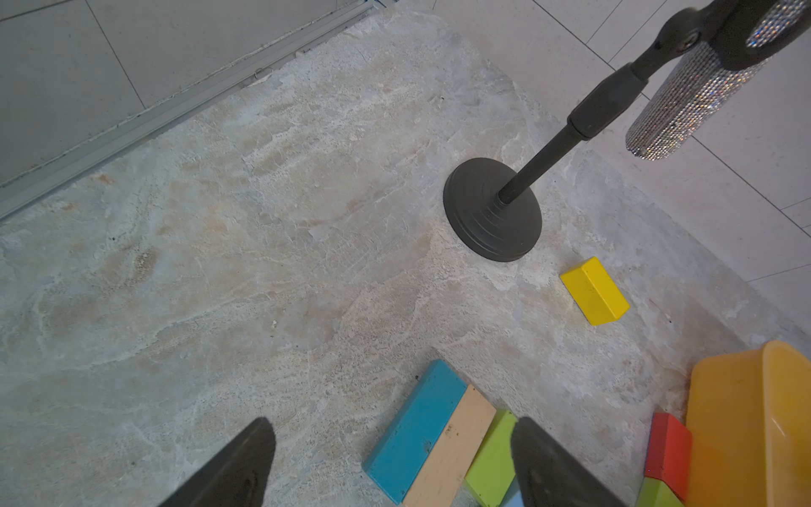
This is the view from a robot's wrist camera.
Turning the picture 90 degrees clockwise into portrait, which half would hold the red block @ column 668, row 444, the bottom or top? bottom
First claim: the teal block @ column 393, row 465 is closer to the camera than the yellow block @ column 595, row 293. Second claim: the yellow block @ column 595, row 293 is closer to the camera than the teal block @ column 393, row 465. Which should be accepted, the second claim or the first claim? the first claim
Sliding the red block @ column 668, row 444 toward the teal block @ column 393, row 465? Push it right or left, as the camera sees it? left
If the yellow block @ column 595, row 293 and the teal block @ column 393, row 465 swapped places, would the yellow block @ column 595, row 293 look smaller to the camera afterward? no
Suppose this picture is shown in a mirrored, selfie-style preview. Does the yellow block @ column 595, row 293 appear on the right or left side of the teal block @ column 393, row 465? left
